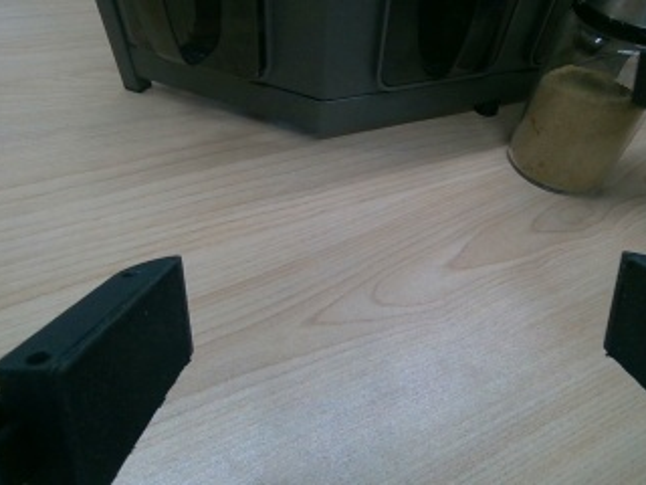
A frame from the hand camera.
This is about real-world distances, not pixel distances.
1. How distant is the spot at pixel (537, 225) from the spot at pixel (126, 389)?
Best guess: 18 cm.
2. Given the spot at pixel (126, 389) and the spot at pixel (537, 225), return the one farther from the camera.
The spot at pixel (537, 225) sits farther back.
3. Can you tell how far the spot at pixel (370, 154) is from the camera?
Roughly 22 cm from the viewpoint.
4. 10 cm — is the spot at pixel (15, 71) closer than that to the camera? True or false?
False.
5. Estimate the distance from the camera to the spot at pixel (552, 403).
It's about 14 cm away.
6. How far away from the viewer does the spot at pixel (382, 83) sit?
21 cm.
